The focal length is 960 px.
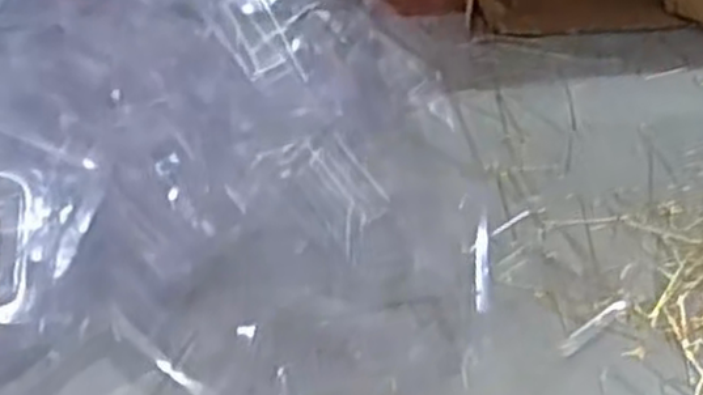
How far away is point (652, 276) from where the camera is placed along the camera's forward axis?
0.53 m

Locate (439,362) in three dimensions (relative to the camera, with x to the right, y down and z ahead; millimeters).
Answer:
(45, 82, 487)

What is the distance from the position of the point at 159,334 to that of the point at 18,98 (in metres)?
0.14

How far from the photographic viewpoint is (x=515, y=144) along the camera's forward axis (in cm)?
62.4

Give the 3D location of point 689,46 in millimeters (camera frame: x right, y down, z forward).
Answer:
(269, -119, 724)

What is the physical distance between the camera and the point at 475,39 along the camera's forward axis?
2.357 feet

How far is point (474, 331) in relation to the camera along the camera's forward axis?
0.50 m

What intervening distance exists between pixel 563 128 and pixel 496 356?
20.5 cm

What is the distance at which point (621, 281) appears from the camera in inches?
20.78

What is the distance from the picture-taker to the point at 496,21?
731mm

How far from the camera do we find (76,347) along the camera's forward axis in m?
0.49

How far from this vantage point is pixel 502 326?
0.51 metres

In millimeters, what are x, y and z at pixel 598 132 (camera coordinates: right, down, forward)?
(168, -43, 632)

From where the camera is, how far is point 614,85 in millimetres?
677

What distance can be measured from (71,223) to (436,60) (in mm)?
291
